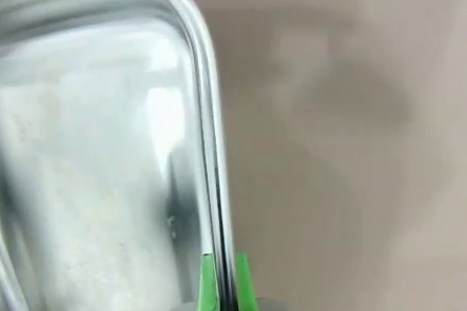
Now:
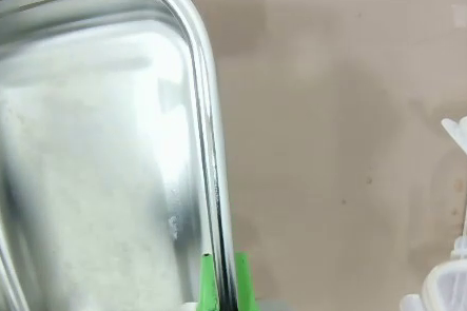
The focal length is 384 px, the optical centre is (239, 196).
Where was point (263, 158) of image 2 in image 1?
[334, 253]
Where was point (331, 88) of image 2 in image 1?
out of view
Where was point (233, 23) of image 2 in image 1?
[378, 8]
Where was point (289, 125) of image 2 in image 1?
[396, 215]
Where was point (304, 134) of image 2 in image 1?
[410, 233]
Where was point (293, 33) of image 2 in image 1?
[462, 69]
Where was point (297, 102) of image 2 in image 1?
[423, 183]
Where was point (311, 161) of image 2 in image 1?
[400, 275]
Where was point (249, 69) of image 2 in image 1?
[375, 99]
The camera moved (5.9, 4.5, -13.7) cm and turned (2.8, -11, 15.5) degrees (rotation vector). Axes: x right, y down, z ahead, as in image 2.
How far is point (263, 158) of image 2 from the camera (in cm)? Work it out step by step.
Match in image 1: (334, 253)
Lens distortion: small
With the camera's turn undone = (334, 253) rotated by (-2.8, 11, -15.5) degrees = (433, 237)
Parallax in x = 433 - 263 = 170 px
Pixels from centre = 433 - 239 = 194 px
Depth = (focal length · move right - pixels from centre · move ahead) / parallax = (384 · 5.9 - 194 · (-13.7)) / 170 = (2265.6 - (-2657.8)) / 170 = 4923.4 / 170 = 29.0 cm
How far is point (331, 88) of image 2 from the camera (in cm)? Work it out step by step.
Match in image 1: out of view, so can't triangulate
Depth by eye ≈ 26.4 cm
